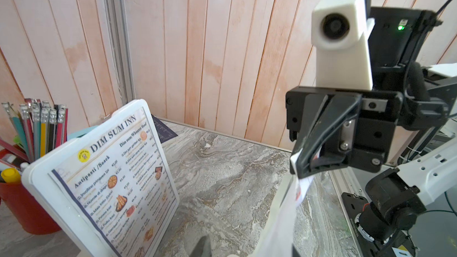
Prompt: If a tracker's offset is estimated x minus true x (rightward positive), and it put the estimate on the red pencil cup at column 37, row 223 when the truth was the colourful Special Menu at column 115, row 180, is the offset positive or negative?
Response: negative

Prompt: Would the left arm have the shorter reach to the colourful Special Menu at column 115, row 180, if arms stood at the photo's left and right edges?
Response: yes

